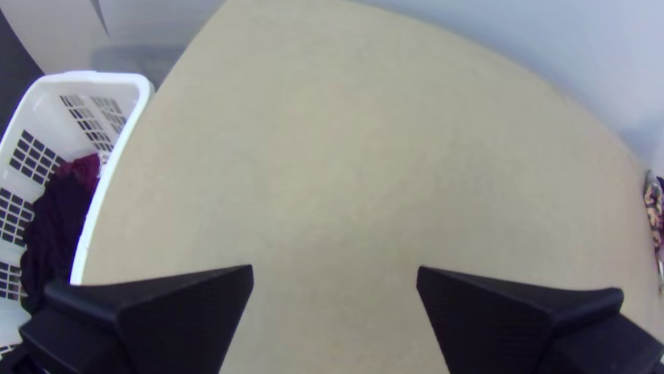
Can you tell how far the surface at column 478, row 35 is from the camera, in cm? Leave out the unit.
38.0
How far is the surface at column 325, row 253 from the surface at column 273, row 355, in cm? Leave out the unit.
9.8
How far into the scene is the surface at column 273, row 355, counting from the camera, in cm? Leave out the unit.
19.3
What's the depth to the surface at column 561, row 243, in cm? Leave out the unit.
25.9
